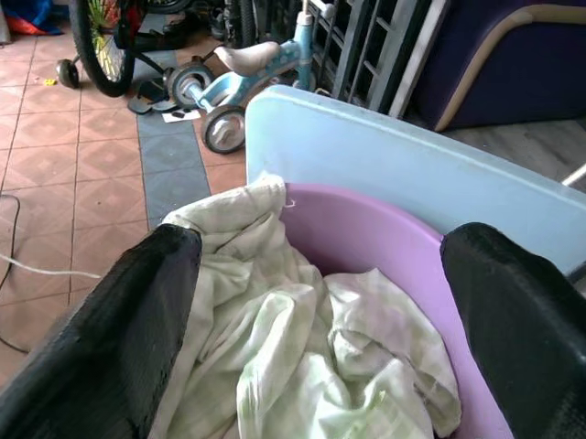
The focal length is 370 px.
Between the point at x=287, y=348 and the point at x=361, y=30, the one that comes first in depth is the point at x=287, y=348.
The range from the camera to the point at x=285, y=125 is 40 cm.
How much farther the point at x=149, y=222 is than the point at x=432, y=324 from the camera: 68 cm.
In this image, the depth of the point at x=197, y=190 is roughly 111 cm.
The point at x=27, y=181 lies at roughly 107 cm from the camera.
The segment joining the point at x=197, y=190 and the point at x=149, y=222 has a length of 17 cm.
